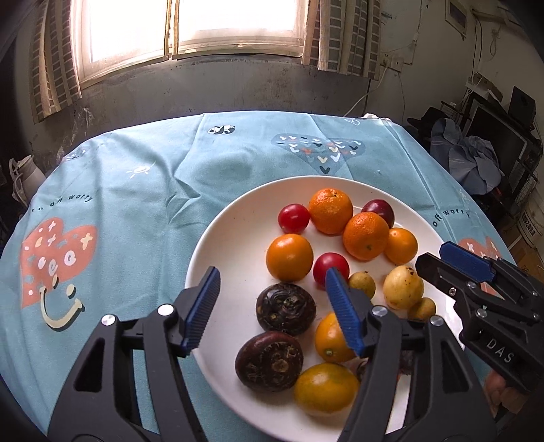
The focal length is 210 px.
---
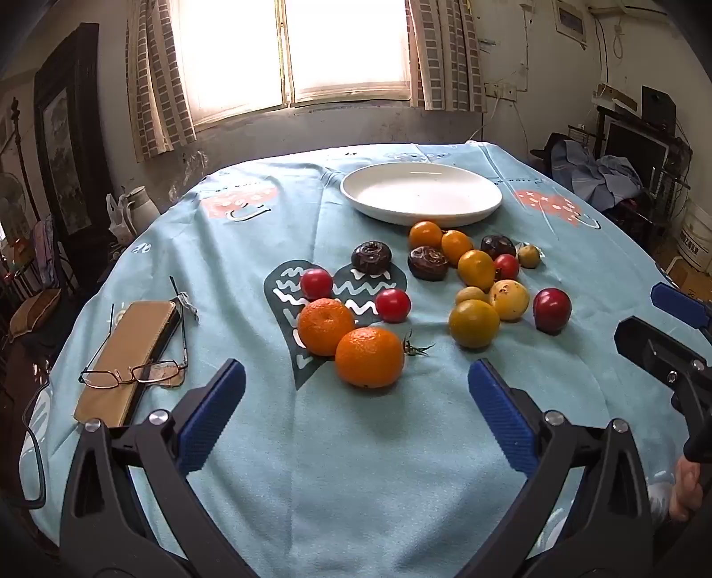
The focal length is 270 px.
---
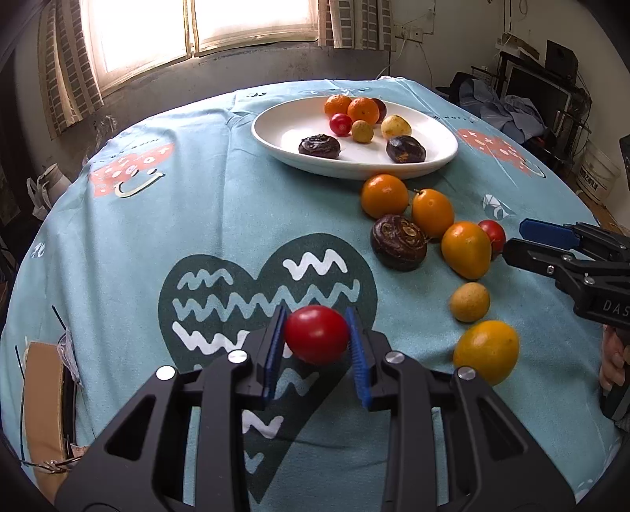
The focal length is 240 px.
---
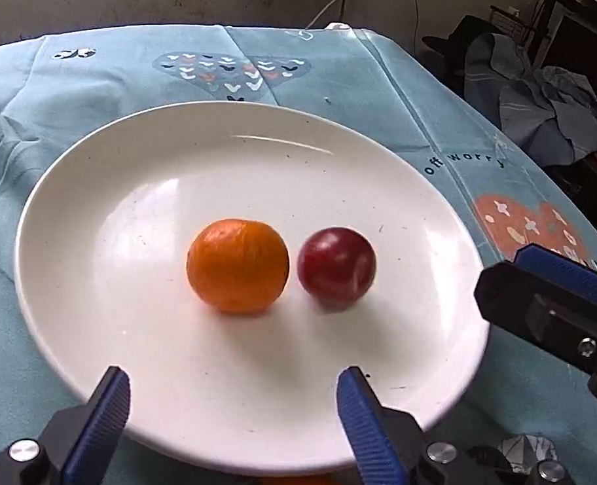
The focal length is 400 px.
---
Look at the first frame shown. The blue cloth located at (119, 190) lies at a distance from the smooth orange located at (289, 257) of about 23 centimetres.
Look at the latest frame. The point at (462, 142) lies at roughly 38 centimetres from the camera.
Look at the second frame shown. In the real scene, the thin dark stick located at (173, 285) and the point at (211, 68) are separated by 130 centimetres, point to point.
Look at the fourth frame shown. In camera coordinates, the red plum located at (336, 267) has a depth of 19 centimetres.
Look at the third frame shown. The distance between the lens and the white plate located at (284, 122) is 30 centimetres.
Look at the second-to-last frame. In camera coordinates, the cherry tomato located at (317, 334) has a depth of 10 centimetres.
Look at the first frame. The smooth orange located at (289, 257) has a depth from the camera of 15 centimetres.
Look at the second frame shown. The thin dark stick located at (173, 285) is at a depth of 27 centimetres.
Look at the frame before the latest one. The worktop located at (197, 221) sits 19 centimetres from the camera.
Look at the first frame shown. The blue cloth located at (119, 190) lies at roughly 22 centimetres from the camera.
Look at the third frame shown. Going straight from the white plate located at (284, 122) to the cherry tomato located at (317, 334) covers 30 centimetres.
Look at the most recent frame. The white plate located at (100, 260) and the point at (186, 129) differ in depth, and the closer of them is the white plate located at (100, 260).
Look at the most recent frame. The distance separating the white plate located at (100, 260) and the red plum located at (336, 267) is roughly 12 centimetres.
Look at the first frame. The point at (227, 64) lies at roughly 68 centimetres from the camera.
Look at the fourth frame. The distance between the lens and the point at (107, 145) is 23 centimetres.
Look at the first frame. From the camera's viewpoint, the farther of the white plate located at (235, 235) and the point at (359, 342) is the white plate located at (235, 235).
